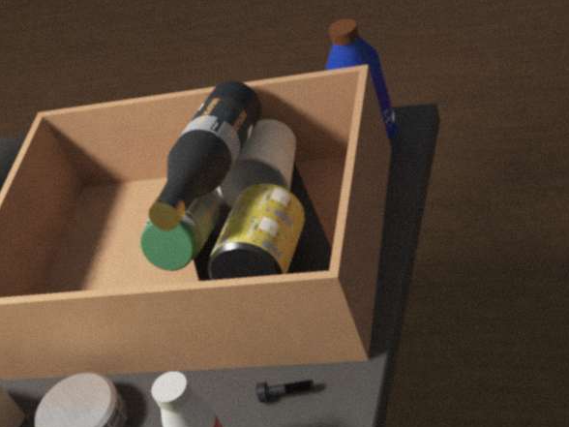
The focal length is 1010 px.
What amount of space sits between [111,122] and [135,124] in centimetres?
2.9

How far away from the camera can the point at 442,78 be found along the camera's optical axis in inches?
100.02

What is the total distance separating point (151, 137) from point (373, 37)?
1.664 m

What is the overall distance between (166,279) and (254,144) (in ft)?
0.580

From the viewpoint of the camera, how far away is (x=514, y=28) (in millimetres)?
2604

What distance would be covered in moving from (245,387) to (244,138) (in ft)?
0.843

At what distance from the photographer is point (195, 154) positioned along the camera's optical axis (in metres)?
0.968

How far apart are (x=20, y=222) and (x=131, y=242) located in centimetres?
12.6

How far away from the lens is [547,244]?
2060mm

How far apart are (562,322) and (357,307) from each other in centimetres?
109.1

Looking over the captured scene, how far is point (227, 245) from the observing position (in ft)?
3.100

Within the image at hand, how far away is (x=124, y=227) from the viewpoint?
1.186 meters

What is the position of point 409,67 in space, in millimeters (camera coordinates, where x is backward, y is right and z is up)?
(-2613, 323, 377)

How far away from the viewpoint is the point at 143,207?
1202 millimetres

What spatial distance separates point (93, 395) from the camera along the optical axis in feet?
3.174

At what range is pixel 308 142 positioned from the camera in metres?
1.157

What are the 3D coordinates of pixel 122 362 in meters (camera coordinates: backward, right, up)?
(-1.011, -0.163, -0.150)

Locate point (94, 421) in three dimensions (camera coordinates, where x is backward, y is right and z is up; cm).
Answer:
(-94.4, -17.9, -19.6)
